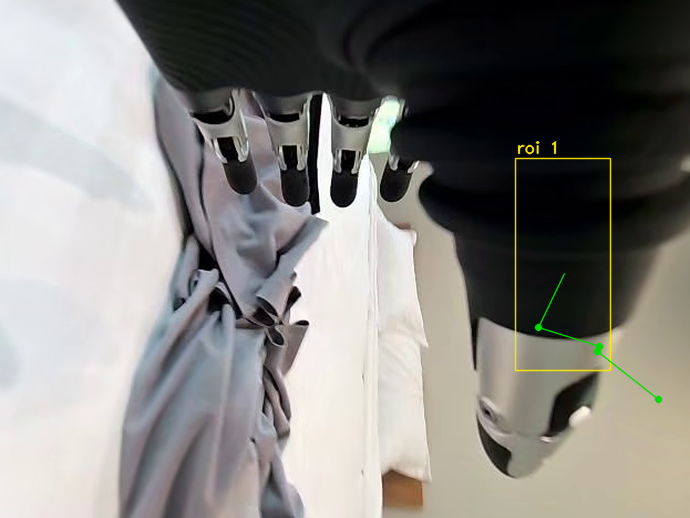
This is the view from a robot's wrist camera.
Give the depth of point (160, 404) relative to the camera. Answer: 20.3 cm
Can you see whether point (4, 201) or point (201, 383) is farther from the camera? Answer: Point (201, 383)
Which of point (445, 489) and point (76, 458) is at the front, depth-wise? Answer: Point (76, 458)
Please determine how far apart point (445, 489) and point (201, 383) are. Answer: 107.1 cm
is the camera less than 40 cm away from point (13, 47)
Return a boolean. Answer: True
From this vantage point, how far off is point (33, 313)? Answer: 16.0 cm
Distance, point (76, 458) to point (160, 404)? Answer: 4.4 cm
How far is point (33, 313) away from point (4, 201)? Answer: 5.1 cm
